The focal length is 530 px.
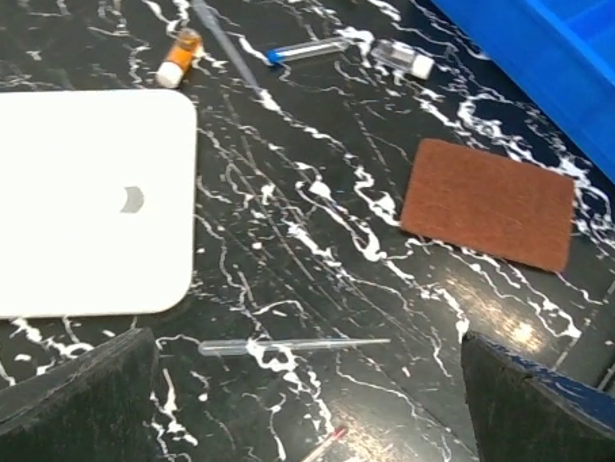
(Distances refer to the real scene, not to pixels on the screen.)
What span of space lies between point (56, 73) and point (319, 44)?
0.267 meters

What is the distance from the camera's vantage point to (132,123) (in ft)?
1.655

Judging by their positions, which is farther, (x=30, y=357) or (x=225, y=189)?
(x=225, y=189)

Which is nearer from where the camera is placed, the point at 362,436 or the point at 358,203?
the point at 362,436

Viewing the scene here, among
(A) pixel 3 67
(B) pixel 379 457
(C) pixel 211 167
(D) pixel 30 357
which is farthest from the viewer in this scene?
(A) pixel 3 67

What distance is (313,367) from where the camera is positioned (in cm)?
42.0

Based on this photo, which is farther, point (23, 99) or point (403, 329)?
point (23, 99)

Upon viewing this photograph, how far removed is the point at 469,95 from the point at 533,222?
0.152 m

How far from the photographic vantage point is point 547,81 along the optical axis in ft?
1.678

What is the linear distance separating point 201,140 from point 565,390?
0.457 metres

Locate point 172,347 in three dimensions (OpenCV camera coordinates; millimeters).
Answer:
(-110, 95, 424)

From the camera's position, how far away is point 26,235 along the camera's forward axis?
1.502 feet

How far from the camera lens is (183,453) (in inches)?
15.33

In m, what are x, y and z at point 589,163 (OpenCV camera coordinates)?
(0.275, -0.065, 0.514)

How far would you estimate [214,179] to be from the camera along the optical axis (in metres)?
0.493

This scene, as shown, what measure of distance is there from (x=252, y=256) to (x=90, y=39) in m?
0.299

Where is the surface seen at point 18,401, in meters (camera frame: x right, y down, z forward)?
(-0.050, 0.029, 0.088)

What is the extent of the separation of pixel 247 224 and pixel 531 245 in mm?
253

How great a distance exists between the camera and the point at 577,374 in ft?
1.400

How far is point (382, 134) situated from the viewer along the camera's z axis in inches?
20.49

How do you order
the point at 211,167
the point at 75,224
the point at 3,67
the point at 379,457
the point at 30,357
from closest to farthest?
the point at 379,457, the point at 30,357, the point at 75,224, the point at 211,167, the point at 3,67

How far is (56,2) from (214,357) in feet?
1.401

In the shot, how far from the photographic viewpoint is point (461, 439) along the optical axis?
15.74 inches
